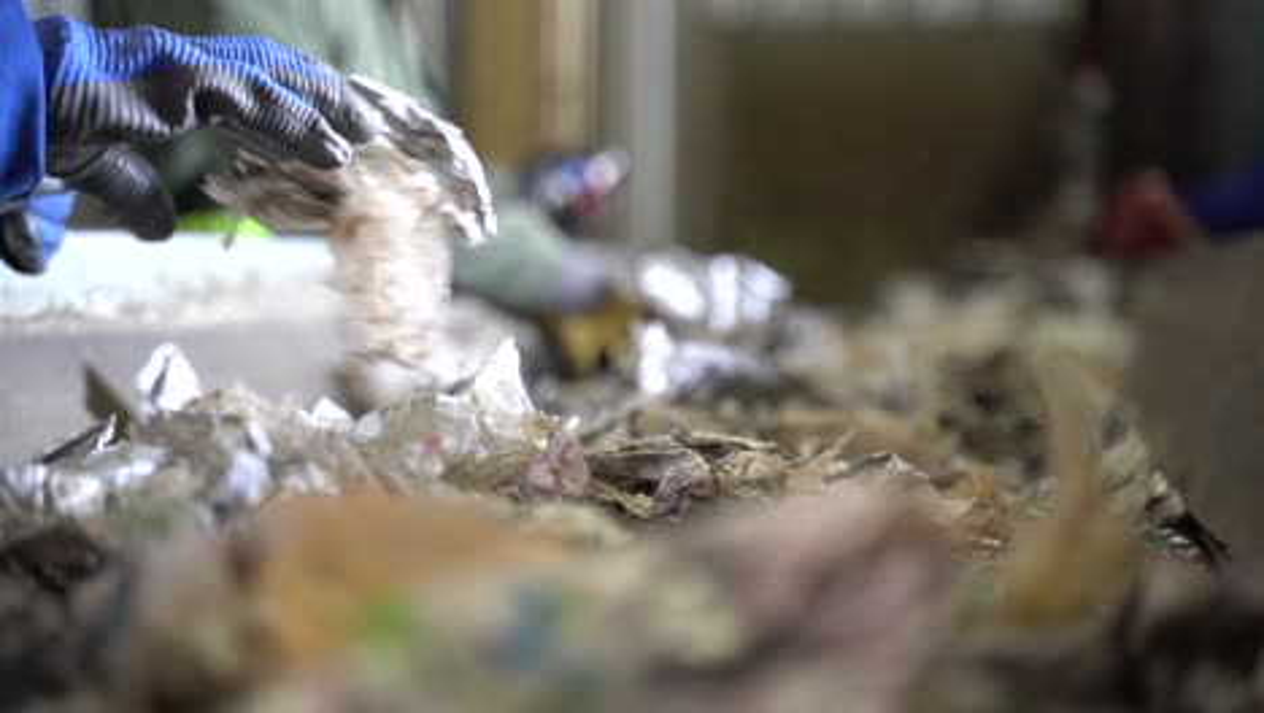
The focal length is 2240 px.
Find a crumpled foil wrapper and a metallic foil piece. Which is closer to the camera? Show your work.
Crumpled foil wrapper: at (714, 295), depth ≈ 251.5 cm
Metallic foil piece: at (436, 155), depth ≈ 126.9 cm
Compare the depths: 126.9 < 251.5
Closer: metallic foil piece
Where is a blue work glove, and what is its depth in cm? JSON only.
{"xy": [179, 103], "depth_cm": 115.0}
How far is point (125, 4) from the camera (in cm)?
120.9
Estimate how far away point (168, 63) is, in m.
1.146
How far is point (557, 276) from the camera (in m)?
2.322
